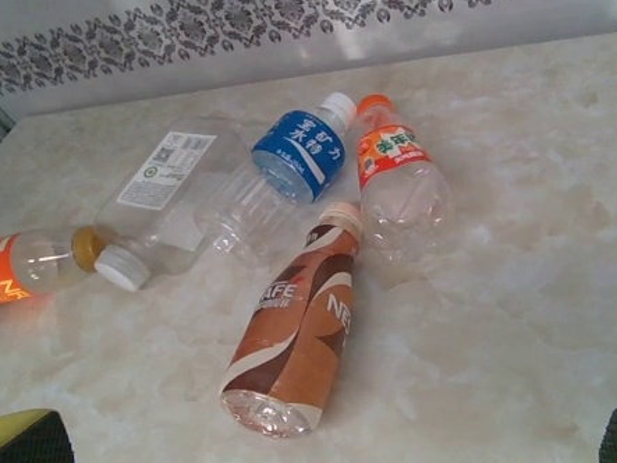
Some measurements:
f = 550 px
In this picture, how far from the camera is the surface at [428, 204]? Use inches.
Estimated at 13.4 in.
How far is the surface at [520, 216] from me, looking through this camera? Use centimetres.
About 36.6 cm.
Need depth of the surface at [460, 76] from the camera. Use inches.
It's roughly 19.1 in from the lens.
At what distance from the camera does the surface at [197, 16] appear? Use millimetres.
Approximately 581 mm.
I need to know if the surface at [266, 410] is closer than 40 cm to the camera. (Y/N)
Y.
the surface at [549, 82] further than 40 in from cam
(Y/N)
N.
